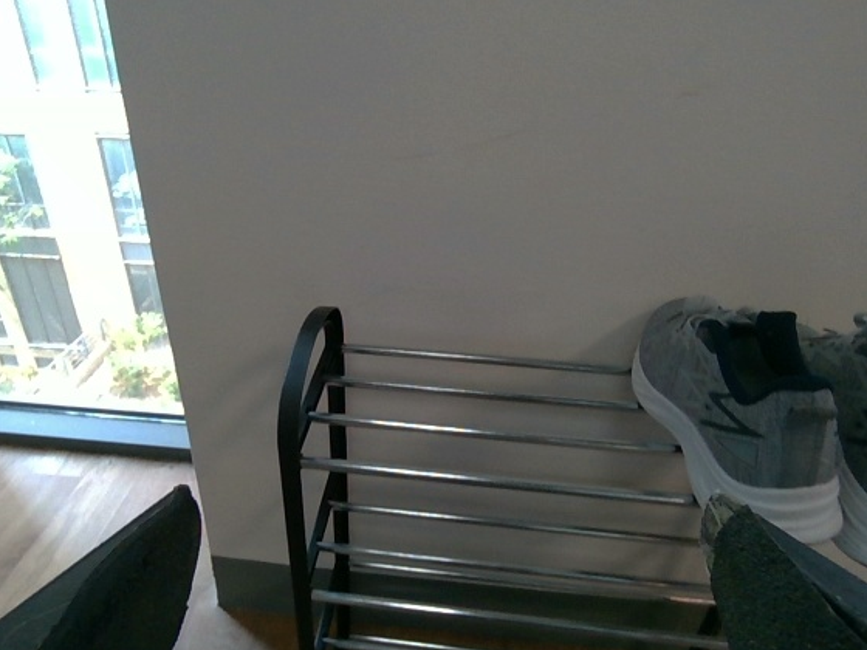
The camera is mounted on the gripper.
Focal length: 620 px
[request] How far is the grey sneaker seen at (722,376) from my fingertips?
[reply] The fingertips are 33.1 cm from the grey sneaker seen at (722,376).
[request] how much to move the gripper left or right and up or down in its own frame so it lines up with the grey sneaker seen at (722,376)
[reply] To line the gripper up with the grey sneaker seen at (722,376) in its own frame, it should move 19.2 cm right and 11.5 cm down.
